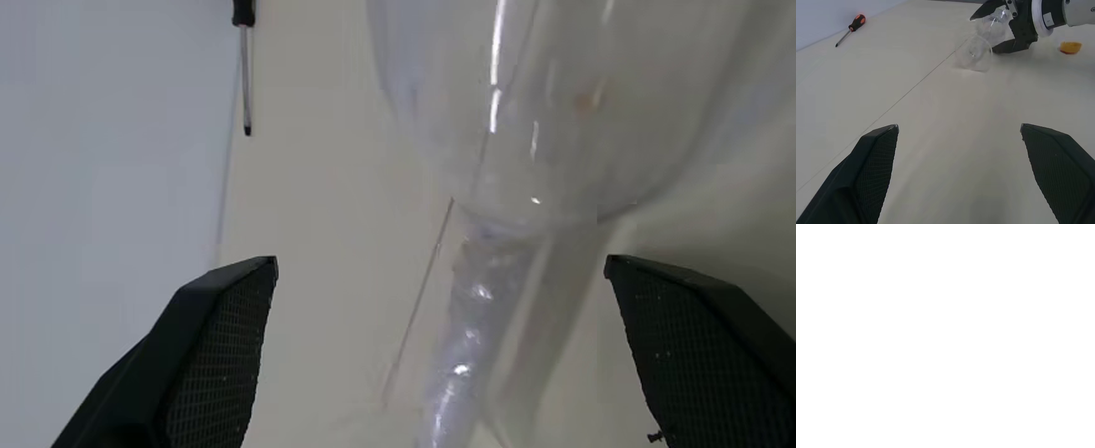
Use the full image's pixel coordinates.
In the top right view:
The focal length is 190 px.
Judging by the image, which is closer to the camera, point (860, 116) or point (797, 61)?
point (860, 116)

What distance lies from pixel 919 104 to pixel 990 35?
0.618ft

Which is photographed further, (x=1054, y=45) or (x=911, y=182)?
(x=1054, y=45)

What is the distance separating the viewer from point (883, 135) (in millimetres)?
81

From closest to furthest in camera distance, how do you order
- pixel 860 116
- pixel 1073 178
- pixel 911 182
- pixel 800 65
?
1. pixel 1073 178
2. pixel 911 182
3. pixel 860 116
4. pixel 800 65

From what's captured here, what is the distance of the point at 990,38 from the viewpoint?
34.4 centimetres

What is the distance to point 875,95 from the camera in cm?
30.6

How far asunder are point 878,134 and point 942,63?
0.30m

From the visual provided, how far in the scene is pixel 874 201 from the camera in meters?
0.07

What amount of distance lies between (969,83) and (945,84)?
41 mm

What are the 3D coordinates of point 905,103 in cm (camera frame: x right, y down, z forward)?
(-6.3, -1.5, 28.7)

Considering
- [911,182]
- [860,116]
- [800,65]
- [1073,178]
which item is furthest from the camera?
[800,65]

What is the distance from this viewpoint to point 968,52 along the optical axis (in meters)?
0.37

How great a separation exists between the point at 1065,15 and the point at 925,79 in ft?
0.75

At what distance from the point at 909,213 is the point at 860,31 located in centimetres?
54.7

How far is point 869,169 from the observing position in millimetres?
66

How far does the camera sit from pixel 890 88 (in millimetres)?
318

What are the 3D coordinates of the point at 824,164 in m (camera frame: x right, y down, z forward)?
(-0.150, 0.064, 0.224)

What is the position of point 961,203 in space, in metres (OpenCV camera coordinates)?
(0.015, 0.087, 0.176)

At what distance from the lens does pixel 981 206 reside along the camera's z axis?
17.1 cm

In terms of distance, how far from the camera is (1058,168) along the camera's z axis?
0.231ft

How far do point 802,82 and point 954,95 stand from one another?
0.31m

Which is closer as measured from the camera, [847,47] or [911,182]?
[911,182]
